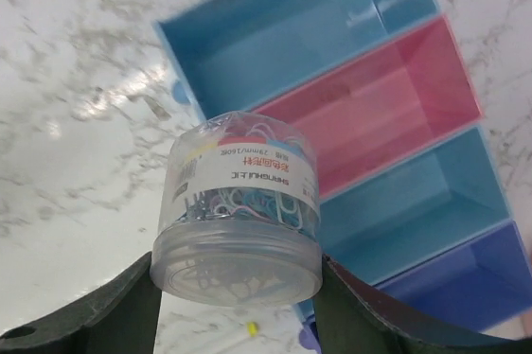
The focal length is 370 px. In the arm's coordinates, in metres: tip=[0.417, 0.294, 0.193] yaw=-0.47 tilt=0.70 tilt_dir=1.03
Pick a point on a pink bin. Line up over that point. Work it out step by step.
Pink bin: pixel (401, 97)
Where the gripper would land: (236, 260)
Error right in the image ≈ 0.147 m
Error up in the image ≈ 0.086 m
Image right, in the arm's axes = (cos(yaw), sin(yaw)) = (cos(-0.47), sin(-0.47)) = (0.892, -0.453)
Image up, in the arm's axes = (-sin(yaw), cos(yaw)) = (0.453, 0.892)
Move = error right · image right + error up · image up = 0.147 · (0.892, -0.453) + 0.086 · (0.453, 0.892) = (0.170, 0.010) m
Target = tip + move = (0.417, 0.294) + (0.170, 0.010) = (0.587, 0.304) m
Length of the move = √(0.170² + 0.010²) = 0.170 m
Already lined up (within 0.02 m)? 0.170 ≥ 0.02, so no
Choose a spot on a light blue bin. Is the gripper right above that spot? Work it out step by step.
Light blue bin: pixel (265, 37)
Where the gripper would land: (236, 260)
Error right in the image ≈ 0.033 m
Error up in the image ≈ 0.133 m
Image right, in the arm's axes = (cos(yaw), sin(yaw)) = (cos(-0.47), sin(-0.47)) = (0.892, -0.453)
Image up, in the arm's axes = (-sin(yaw), cos(yaw)) = (0.453, 0.892)
Move = error right · image right + error up · image up = 0.033 · (0.892, -0.453) + 0.133 · (0.453, 0.892) = (0.090, 0.104) m
Target = tip + move = (0.417, 0.294) + (0.090, 0.104) = (0.507, 0.398) m
Length of the move = √(0.090² + 0.104²) = 0.138 m
Lined up (within 0.02 m)? 0.138 ≥ 0.02, so no
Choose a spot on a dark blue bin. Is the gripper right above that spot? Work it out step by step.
Dark blue bin: pixel (480, 284)
Where the gripper would land: (236, 260)
Error right in the image ≈ 0.216 m
Error up in the image ≈ -0.072 m
Image right, in the arm's axes = (cos(yaw), sin(yaw)) = (cos(-0.47), sin(-0.47)) = (0.892, -0.453)
Image up, in the arm's axes = (-sin(yaw), cos(yaw)) = (0.453, 0.892)
Move = error right · image right + error up · image up = 0.216 · (0.892, -0.453) + (-0.072) · (0.453, 0.892) = (0.160, -0.162) m
Target = tip + move = (0.417, 0.294) + (0.160, -0.162) = (0.577, 0.132) m
Length of the move = √(0.160² + (-0.162)²) = 0.228 m
Lined up (within 0.02 m)? 0.228 ≥ 0.02, so no
